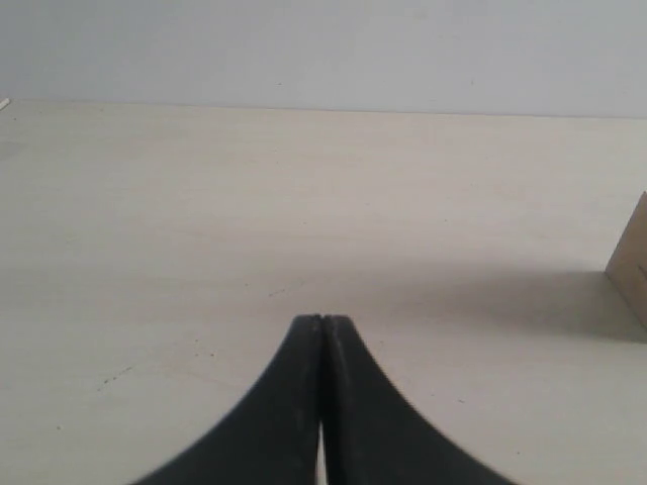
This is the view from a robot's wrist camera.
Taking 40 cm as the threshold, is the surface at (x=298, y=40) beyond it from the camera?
yes
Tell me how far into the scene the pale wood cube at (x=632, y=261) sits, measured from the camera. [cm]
38.2
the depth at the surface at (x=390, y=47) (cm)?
63.8
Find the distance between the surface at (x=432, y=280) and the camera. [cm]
40.7
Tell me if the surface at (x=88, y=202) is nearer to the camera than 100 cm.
yes
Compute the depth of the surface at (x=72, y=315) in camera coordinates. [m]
0.362
